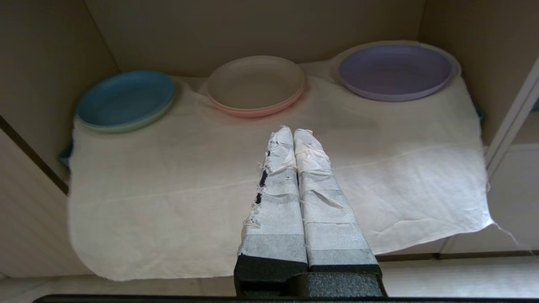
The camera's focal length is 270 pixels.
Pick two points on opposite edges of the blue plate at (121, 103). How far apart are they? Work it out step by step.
Physical size: about 19.4 cm
Endpoints: (79, 118), (174, 86)
Apparent size = sqrt((174 - 79)^2 + (118 - 86)^2) = 100 px
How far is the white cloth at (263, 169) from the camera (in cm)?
47.3
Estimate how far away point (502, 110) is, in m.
0.43
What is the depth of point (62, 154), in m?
0.54
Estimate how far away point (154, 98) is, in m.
0.59
